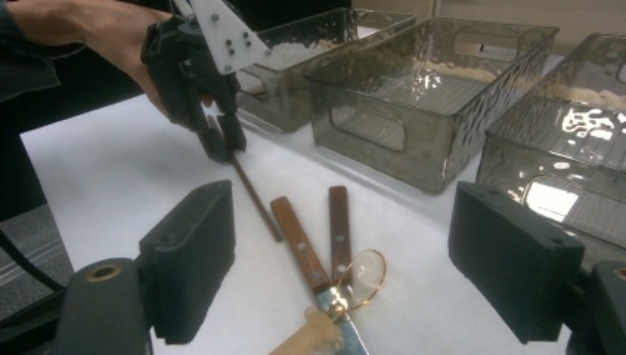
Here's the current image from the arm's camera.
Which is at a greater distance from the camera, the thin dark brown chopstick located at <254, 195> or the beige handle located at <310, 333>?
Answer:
The farther one is the thin dark brown chopstick.
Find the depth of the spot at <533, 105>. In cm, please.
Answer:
The camera is 26.5 centimeters from the spot at <533, 105>.
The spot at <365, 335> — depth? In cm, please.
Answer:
The spot at <365, 335> sits about 18.9 centimeters away.
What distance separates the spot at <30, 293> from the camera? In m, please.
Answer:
Estimated at 1.003 meters.
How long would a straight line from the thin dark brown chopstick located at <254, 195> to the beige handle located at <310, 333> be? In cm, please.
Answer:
About 14.6 centimeters.
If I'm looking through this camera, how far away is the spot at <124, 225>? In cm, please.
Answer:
I'd say 28.3 centimeters.
